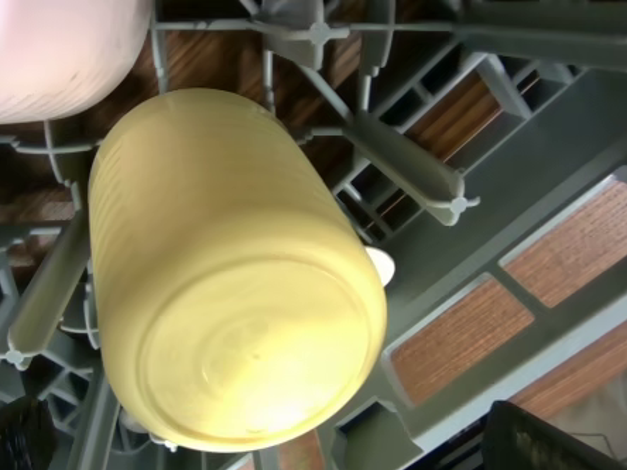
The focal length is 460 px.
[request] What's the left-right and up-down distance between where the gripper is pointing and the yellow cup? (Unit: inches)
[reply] 0.1 inches to the left, then 1.1 inches up
